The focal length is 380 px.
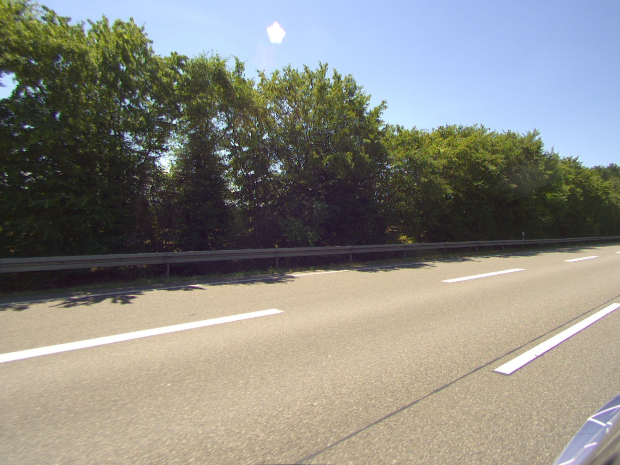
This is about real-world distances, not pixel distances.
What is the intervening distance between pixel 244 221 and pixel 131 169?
396 cm

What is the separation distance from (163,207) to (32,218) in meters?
3.63

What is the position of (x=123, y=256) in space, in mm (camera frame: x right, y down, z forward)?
(-4942, 611, 9941)

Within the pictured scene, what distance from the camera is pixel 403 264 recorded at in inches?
617

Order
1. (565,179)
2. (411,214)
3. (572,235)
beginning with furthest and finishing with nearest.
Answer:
(572,235) → (565,179) → (411,214)

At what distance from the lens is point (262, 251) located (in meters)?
13.1

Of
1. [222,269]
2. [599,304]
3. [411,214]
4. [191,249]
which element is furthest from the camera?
[411,214]

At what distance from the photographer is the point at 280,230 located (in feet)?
57.1

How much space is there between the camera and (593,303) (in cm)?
795

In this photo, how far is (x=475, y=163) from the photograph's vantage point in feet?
84.5

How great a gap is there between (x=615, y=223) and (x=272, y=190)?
6355 centimetres

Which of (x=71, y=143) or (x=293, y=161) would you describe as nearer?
(x=71, y=143)

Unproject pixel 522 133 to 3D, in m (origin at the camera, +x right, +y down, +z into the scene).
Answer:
(20.23, -9.07, 37.53)

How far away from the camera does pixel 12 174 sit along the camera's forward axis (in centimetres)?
917

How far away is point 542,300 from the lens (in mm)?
8306

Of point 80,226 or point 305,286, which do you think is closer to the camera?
point 305,286

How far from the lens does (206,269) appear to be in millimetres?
12830

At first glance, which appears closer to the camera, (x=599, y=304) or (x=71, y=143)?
(x=599, y=304)

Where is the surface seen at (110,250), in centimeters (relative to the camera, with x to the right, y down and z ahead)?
(-604, 52, 1137)

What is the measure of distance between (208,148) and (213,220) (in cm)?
242

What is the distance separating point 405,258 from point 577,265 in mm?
6650

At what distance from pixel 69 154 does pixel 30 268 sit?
3.62 m

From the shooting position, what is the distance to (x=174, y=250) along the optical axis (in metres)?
13.5
